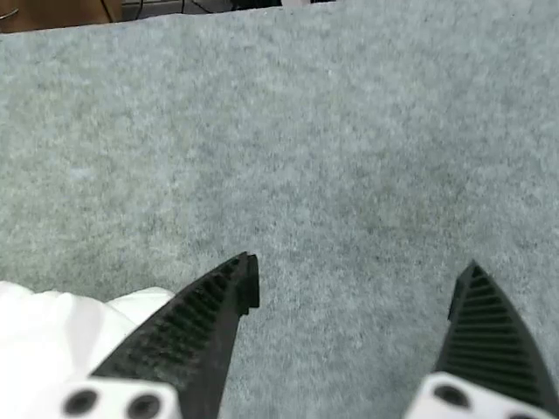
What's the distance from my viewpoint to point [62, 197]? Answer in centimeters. about 24.1 cm
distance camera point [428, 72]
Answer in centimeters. about 26.2 cm
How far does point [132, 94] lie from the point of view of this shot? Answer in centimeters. about 25.8 cm
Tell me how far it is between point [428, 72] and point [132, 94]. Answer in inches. about 7.6 in
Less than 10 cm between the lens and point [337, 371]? no
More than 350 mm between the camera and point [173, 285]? no
